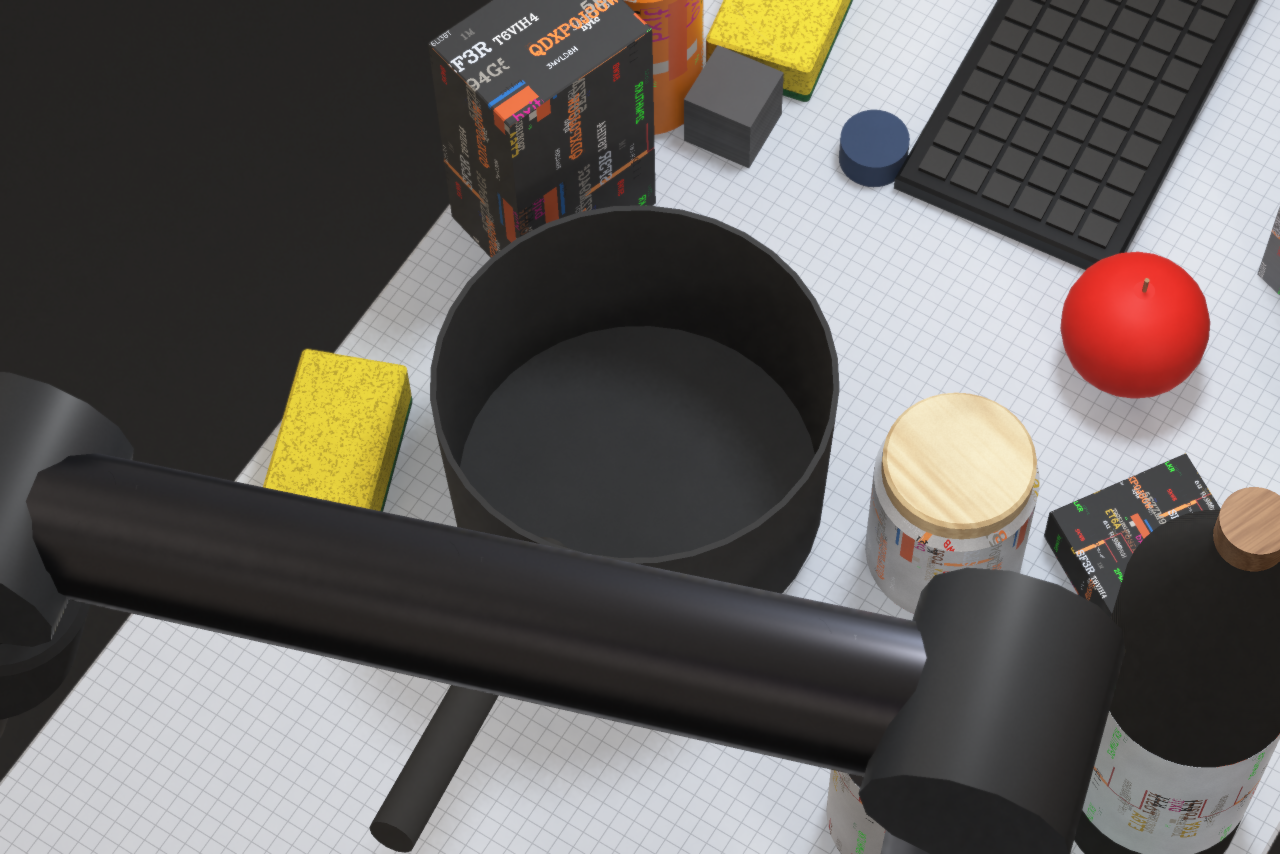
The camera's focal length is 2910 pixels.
<question>What is the Euclidean distance between the bottle @ x=1191, y=684 and the box @ x=544, y=114?</question>
<answer>0.45 metres.</answer>
<question>Tell me the distance between the camera and the jar @ x=949, y=494.</question>
<answer>1.40 metres.</answer>
<question>How much farther from the camera is the block @ x=733, y=106 than the bottle @ x=1191, y=684?</question>
<answer>0.37 metres.</answer>
<question>Tell me how far it is between the block @ x=733, y=106 and the surface at x=1031, y=451.</question>
<answer>0.29 metres.</answer>
<question>How much distance separates the camera from the surface at x=284, y=396?</question>
<answer>2.31 metres.</answer>
